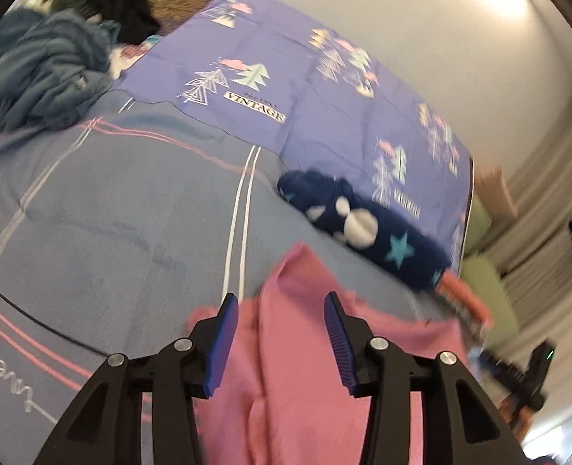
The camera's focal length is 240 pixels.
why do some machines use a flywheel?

A flywheel stores rotational energy and smooths out changes in speed.

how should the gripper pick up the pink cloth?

Pinch a raised fold near the top and lift slowly so it doesn't grab the cover underneath.

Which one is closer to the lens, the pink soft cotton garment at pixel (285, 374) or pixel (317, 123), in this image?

The pink soft cotton garment at pixel (285, 374)

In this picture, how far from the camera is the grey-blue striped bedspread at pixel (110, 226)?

Approx. 19.1 cm

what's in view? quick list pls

bed with bedspread, pillows, clothes, other fabric, gripper fingers

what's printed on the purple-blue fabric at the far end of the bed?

It has pale and pink tree shapes on it, plus a label reading VINTAGE.

